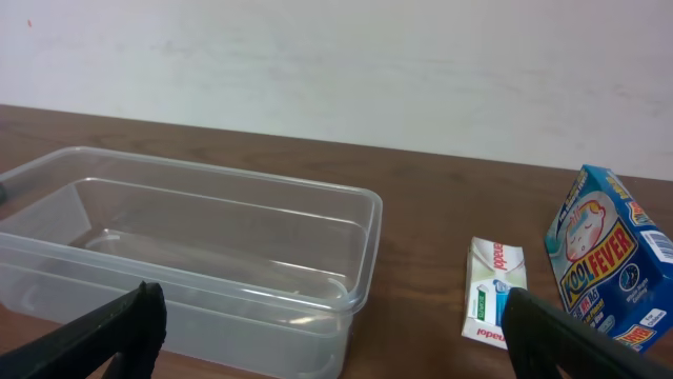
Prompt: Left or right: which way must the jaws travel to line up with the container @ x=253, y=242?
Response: left

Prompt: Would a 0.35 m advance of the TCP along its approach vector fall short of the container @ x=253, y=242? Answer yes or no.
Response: no

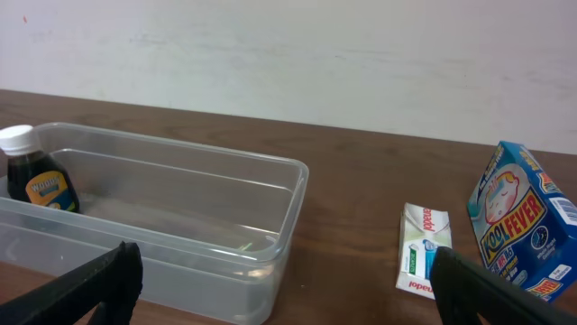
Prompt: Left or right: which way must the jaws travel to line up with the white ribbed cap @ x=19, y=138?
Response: left

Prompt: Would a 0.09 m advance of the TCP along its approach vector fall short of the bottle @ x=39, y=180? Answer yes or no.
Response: yes

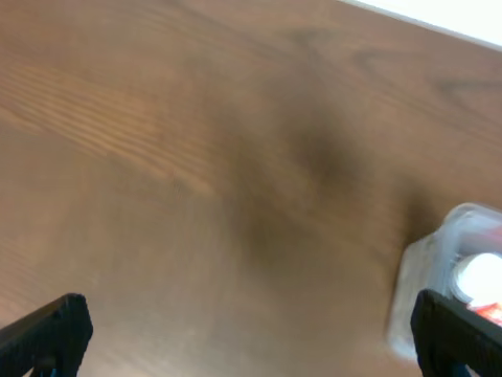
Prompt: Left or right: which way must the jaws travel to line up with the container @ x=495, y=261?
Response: right

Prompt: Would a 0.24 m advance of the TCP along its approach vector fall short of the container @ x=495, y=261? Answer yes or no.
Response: no

